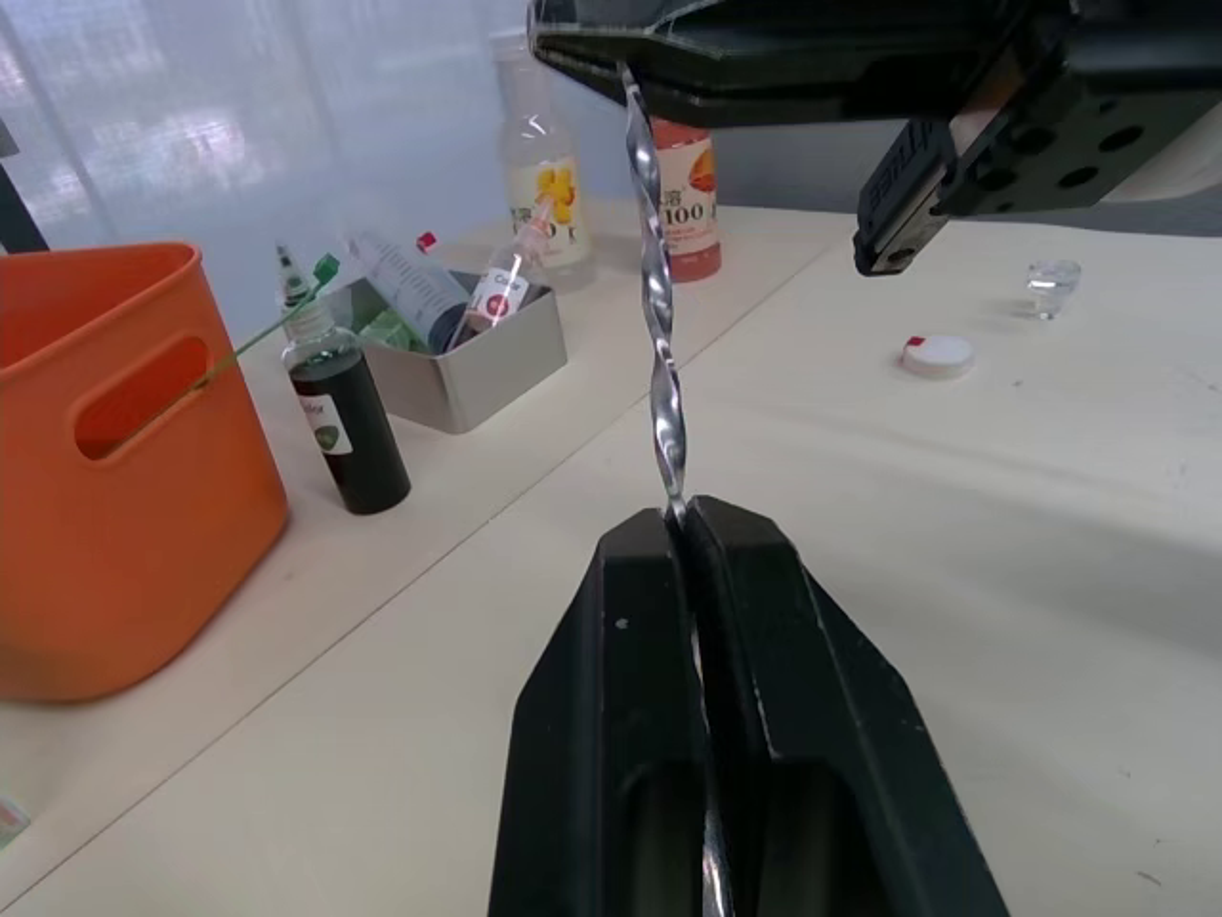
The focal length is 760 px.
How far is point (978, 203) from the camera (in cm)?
13.0
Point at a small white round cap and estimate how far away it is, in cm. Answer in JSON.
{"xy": [938, 354], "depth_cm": 43.2}
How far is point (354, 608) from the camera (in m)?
0.357
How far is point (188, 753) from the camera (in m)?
0.301
